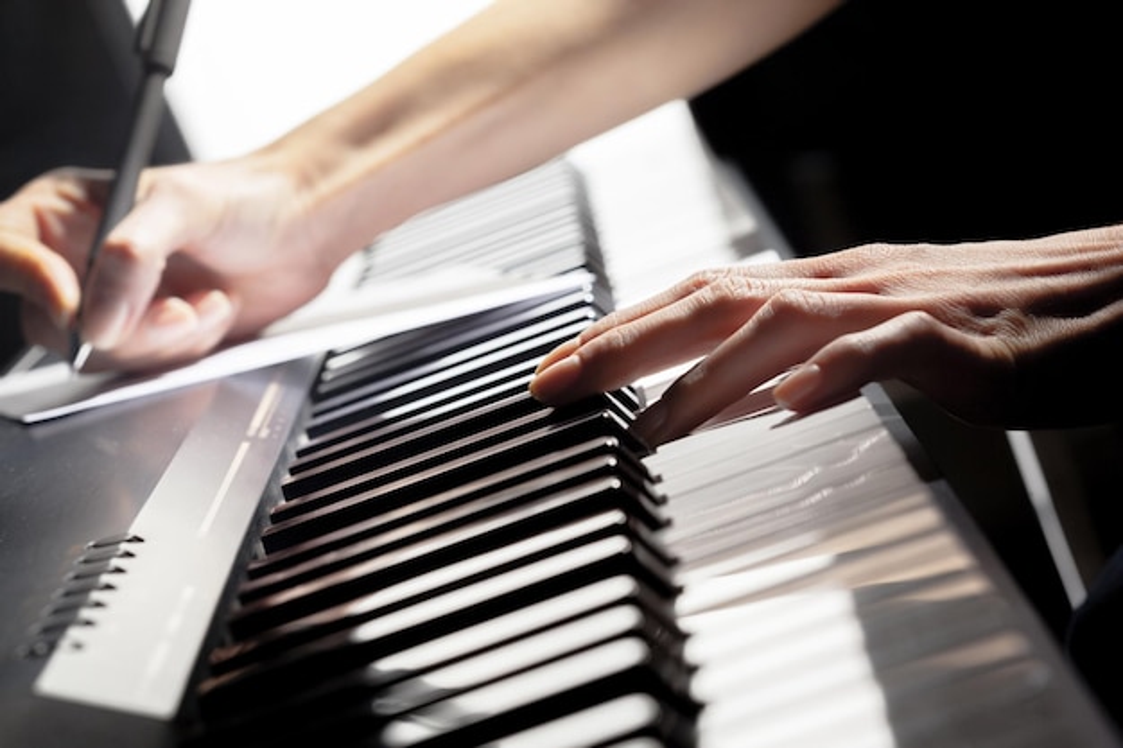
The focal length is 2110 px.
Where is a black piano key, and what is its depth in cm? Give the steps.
Location: (470, 652)
Endpoints: (212, 723), (664, 601)
Apparent size = √((664 − 212)² + (723 − 601)²) = 468 px
Actual size ≈ 8.0 cm
Distance = focal length × actual size ÷ apparent size = 2110 × 8.0 ÷ 468 = 36.1 cm
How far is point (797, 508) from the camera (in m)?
0.386
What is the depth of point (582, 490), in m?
0.393
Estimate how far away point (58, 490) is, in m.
0.455
